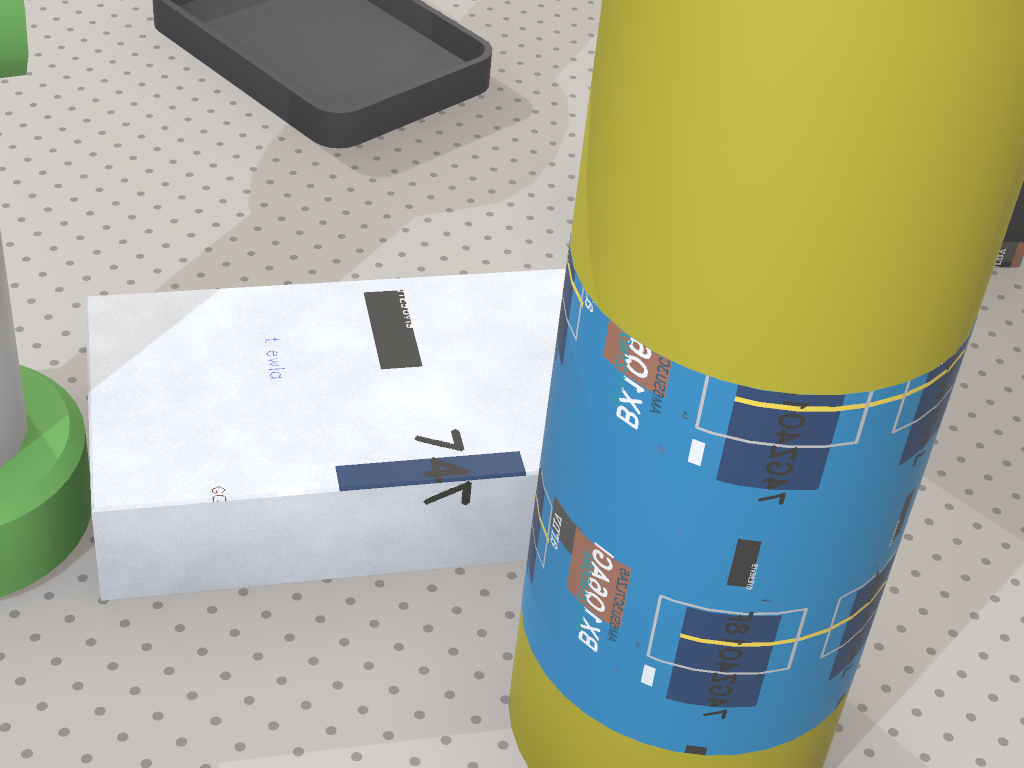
[request] Check if the point at [248, 482] is closer to camera than the point at [942, 458]. Answer yes or no.
[reply] Yes
[request] Depth to the box at [316, 428], please. Tell me briefly.
[reply] Its depth is about 0.479 m.
[request] What's the distance to the point at [264, 298] from the camera position? Tell me briefly.
[reply] Somewhere near 0.522 m.
[request] How far is the point at [975, 62] from me, looking through this camera? Tell me briefly.
[reply] The depth is 0.280 m.
[request] Estimate the distance that separates the box at [316, 428] and the point at [975, 62]. Tell me briefly.
[reply] The distance is about 0.249 m.
[request] The point at [417, 567] is less than 0.9 m from camera, true? Answer yes or no.
[reply] Yes
[request] Estimate depth: the point at [967, 659]. Tell me briefly.
[reply] The camera is 0.482 m from the point at [967, 659].
